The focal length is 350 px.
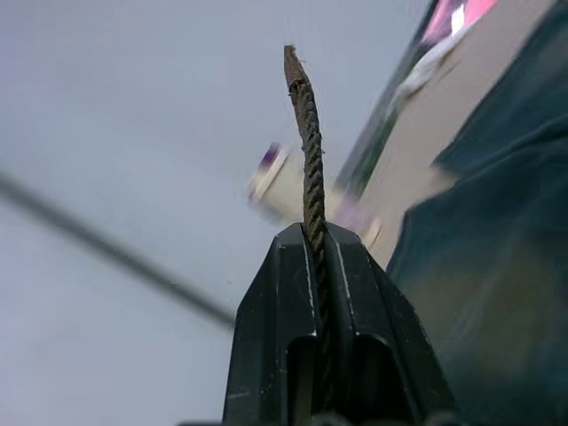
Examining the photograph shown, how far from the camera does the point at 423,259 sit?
31.3 cm

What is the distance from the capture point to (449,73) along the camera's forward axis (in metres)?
0.60

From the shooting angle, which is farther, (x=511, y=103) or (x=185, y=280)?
(x=185, y=280)

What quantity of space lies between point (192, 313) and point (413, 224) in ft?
1.60

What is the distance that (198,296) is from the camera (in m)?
0.69

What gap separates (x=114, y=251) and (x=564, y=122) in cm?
70.0

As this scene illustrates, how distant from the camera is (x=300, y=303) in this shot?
0.205 ft

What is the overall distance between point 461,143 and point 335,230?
14.26 inches

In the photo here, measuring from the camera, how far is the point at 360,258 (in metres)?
0.07

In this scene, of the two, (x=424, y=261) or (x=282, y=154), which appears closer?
(x=424, y=261)

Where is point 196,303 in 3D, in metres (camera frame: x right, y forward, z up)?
(-0.169, 0.686, -0.179)

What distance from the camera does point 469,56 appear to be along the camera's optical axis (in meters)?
0.55

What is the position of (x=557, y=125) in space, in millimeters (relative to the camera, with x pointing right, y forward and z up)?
(191, 239, 60)

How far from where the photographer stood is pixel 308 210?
0.281ft

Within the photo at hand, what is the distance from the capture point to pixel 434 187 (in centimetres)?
39.0

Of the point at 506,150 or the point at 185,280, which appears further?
the point at 185,280

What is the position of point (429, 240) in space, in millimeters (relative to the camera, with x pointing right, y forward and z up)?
(135, 318, -27)

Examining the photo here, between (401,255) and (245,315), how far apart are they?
312mm

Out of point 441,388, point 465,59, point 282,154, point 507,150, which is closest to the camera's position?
point 441,388

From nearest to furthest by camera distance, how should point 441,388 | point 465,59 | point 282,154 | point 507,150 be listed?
point 441,388
point 507,150
point 282,154
point 465,59

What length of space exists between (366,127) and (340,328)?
84.6 centimetres

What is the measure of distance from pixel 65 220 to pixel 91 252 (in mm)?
81

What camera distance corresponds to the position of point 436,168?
0.42 meters
